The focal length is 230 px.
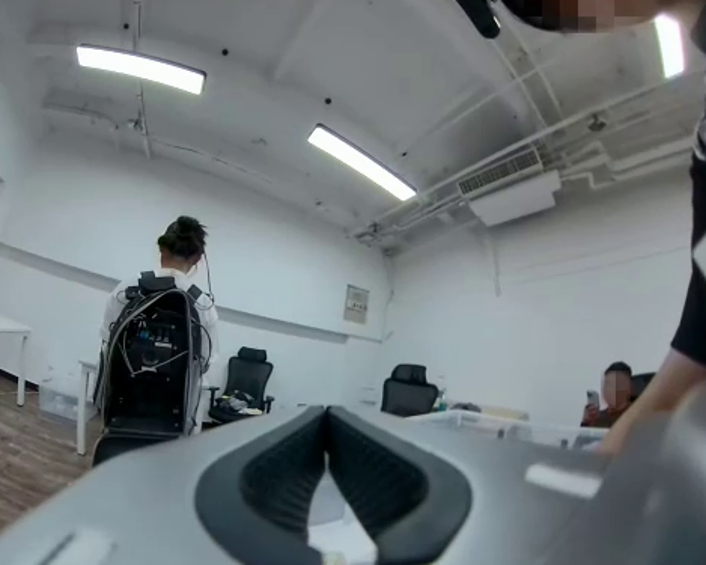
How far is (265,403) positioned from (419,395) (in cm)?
151.0

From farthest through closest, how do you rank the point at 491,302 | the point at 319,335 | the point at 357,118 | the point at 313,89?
the point at 319,335 > the point at 491,302 > the point at 357,118 > the point at 313,89

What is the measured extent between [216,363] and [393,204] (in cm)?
323.9

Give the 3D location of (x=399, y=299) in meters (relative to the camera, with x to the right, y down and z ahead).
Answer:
(0.771, 0.270, 3.742)

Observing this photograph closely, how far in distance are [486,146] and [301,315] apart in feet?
10.07

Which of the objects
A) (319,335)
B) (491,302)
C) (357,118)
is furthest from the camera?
(319,335)

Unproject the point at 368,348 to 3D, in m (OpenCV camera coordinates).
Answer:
(0.252, 1.053, 3.543)

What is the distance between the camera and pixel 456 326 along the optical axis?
286.3cm

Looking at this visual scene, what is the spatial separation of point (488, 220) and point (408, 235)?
4.824 feet

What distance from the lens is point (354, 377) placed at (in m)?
3.30

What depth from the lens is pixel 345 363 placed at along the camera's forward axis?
3.25 meters

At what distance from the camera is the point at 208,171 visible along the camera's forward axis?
2418mm

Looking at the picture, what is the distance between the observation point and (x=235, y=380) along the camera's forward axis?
2.14 metres

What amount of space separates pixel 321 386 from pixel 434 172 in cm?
322.7

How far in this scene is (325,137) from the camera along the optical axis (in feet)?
5.68

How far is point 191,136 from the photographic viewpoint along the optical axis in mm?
1997

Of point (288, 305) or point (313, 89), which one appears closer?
point (313, 89)

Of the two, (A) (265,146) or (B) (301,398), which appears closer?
(A) (265,146)

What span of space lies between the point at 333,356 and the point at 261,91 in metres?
3.33

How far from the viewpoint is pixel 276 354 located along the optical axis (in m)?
2.68

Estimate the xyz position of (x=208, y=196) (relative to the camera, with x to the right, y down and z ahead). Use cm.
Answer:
(-178.7, -111.5, 242.6)

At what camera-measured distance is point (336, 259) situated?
11.314 ft
